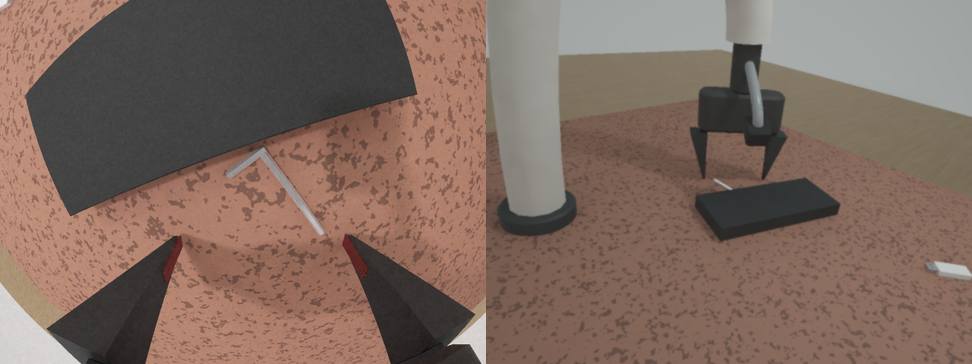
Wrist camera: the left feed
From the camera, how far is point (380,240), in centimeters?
12.2 cm
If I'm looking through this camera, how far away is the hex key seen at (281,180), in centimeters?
10.7 cm
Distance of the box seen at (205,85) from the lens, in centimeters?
7.7 cm
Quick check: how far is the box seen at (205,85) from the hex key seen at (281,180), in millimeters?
58 mm
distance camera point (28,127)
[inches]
4.2 in
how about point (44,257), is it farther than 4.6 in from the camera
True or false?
True
